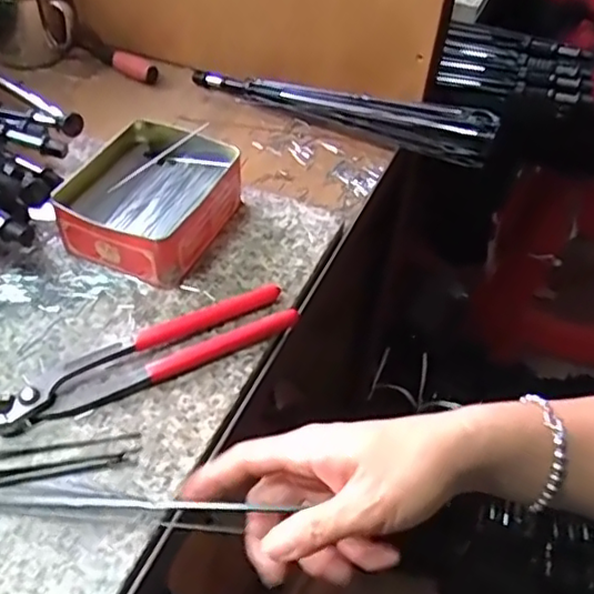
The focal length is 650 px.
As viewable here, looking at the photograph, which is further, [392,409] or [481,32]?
[392,409]

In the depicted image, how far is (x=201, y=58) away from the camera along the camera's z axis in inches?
28.65

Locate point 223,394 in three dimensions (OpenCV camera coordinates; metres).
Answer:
(-0.046, 0.062, 0.412)

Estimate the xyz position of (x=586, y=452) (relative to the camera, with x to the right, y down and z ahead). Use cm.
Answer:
(15.4, 8.3, 34.5)

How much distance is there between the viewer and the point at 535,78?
0.632 metres

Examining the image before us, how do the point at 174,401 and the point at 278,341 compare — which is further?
the point at 278,341

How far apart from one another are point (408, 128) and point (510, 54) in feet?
0.528

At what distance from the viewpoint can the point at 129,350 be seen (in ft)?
1.392

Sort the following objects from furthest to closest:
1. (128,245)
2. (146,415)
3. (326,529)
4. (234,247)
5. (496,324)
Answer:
(496,324) → (234,247) → (128,245) → (146,415) → (326,529)

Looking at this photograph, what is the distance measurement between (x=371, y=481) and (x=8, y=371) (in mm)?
247

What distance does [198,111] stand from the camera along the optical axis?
25.72 inches

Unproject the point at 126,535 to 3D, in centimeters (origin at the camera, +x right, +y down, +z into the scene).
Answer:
(-9.2, 12.8, 34.8)

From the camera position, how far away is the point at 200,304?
1.512ft

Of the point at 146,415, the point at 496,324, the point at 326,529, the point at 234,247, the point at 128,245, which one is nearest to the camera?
the point at 326,529

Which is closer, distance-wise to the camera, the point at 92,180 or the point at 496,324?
the point at 92,180

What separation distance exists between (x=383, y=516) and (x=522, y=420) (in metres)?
0.095

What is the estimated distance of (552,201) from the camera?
124.3cm

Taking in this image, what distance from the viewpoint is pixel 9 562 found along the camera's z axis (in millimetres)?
338

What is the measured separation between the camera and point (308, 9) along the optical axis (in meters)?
0.623

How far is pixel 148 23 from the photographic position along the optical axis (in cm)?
71.2

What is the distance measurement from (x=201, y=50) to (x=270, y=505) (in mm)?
540

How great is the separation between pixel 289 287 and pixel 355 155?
20.3 cm

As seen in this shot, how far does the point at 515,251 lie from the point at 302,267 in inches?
42.36
